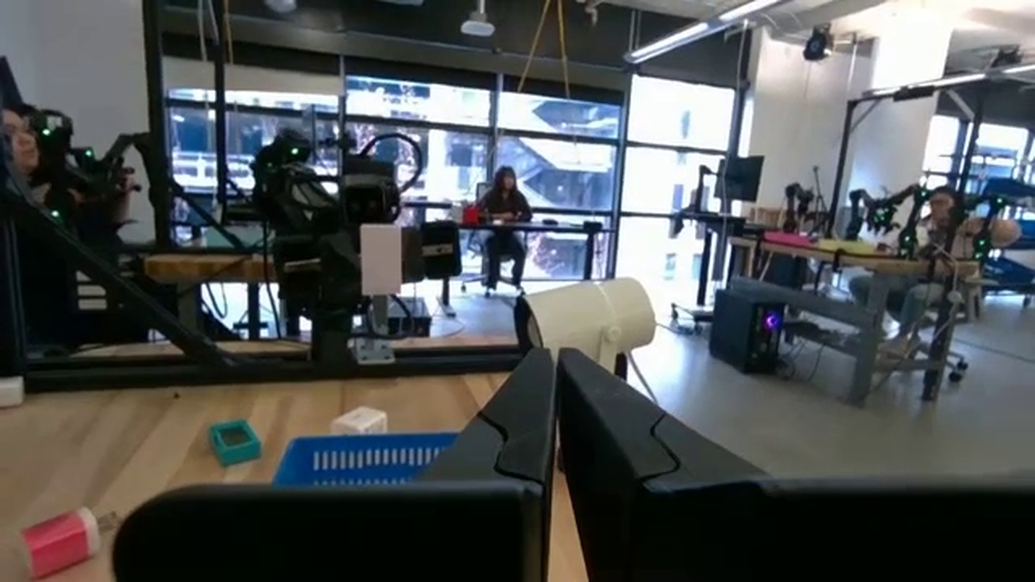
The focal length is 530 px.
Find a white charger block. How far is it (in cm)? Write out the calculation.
Position in the image: (364, 421)
Edge pixels: (333, 420), (385, 420)
Size in the image = 385 − 333 = 52 px
Real size ≈ 5.2 cm
Depth = focal length × real size / size in the image = 530 × 5.2 / 52 = 53.0 cm
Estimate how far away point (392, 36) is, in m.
3.935
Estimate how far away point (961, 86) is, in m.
3.489
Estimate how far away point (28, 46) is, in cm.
274.7
